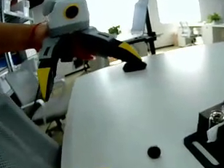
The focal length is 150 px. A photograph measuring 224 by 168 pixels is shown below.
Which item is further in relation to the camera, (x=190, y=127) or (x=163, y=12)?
(x=163, y=12)

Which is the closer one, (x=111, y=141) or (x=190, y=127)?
(x=190, y=127)

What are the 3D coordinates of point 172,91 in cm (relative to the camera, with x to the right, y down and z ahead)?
(14.6, 1.9, 35.7)

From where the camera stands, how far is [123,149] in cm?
22.6

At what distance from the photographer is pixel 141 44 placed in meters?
1.233

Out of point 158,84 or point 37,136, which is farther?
point 158,84

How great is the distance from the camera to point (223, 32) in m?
3.175

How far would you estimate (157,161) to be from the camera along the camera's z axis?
0.599 feet

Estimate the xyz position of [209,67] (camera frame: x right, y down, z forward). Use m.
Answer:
(0.330, -0.066, 0.455)

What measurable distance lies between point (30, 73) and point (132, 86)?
69.47 inches

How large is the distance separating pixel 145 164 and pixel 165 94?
8.26 inches

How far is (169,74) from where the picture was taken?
471 millimetres

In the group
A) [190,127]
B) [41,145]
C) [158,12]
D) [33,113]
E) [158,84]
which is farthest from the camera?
[158,12]

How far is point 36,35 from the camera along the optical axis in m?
0.294

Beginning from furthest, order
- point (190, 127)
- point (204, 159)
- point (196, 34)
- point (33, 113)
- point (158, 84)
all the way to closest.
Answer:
point (196, 34) > point (33, 113) > point (158, 84) > point (190, 127) > point (204, 159)

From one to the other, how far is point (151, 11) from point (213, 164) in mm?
5072

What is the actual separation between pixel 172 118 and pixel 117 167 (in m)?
0.136

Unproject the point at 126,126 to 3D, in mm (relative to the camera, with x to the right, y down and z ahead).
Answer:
(25, 79, 283)

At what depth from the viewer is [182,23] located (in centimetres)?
423.8

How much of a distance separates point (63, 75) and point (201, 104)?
4.505m

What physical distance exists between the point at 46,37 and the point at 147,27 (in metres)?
0.820

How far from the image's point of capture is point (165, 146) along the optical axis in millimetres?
204

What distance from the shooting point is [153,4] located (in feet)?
14.469
